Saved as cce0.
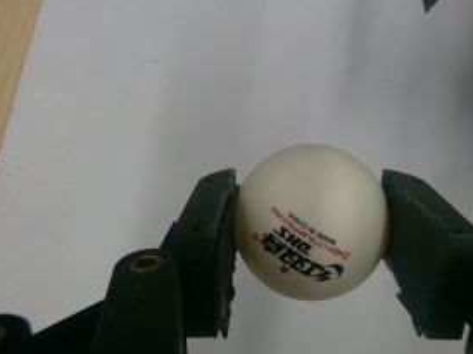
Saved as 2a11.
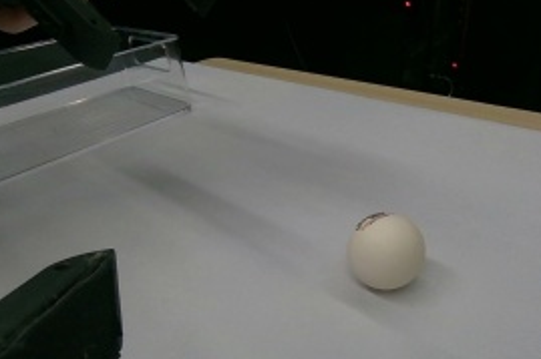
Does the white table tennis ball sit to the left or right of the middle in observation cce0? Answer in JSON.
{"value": "right"}
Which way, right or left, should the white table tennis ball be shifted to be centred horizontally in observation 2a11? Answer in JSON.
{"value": "left"}
